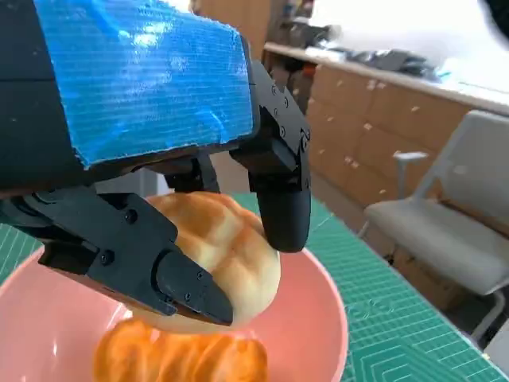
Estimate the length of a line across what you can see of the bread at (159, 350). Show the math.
Actual size ≈ 10.5 cm
Opposite edges: (96, 350), (264, 350)
Size in pixels = 264 - 96 = 168 px
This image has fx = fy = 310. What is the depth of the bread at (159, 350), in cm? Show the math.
Distance from the camera = focal length · actual size / size in pixels = 310 · 10.5 / 168 = 19.4 cm
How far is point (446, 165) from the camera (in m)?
1.337
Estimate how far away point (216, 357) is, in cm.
18.9
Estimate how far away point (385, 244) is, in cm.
132.8
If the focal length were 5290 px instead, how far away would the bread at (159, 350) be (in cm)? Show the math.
Distance from the camera = focal length · actual size / size in pixels = 5290 · 10.5 / 168 = 330.6 cm
